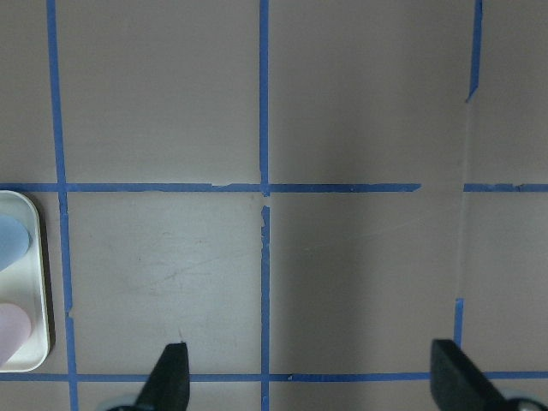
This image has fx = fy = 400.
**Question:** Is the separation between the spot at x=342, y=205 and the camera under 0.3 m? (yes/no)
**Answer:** No.

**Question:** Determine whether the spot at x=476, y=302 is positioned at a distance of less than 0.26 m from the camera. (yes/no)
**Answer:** No.

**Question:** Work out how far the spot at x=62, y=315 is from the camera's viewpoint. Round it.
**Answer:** Roughly 0.49 m.

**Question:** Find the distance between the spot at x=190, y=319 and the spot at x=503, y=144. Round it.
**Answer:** Roughly 0.43 m.

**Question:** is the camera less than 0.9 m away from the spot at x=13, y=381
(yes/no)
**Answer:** Yes.

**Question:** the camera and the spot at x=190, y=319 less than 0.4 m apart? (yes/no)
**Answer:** No.

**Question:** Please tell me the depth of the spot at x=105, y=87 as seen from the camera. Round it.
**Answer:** Roughly 0.46 m.

